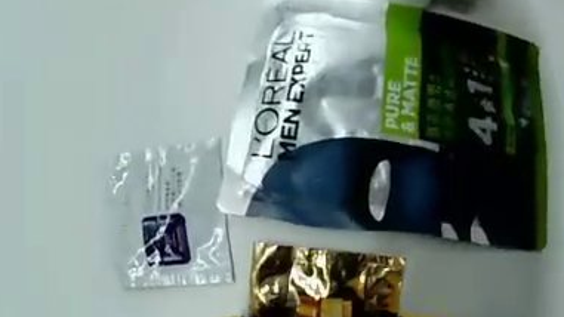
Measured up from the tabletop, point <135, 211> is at 0.0 centimeters.
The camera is 12.8 centimeters above the tabletop.
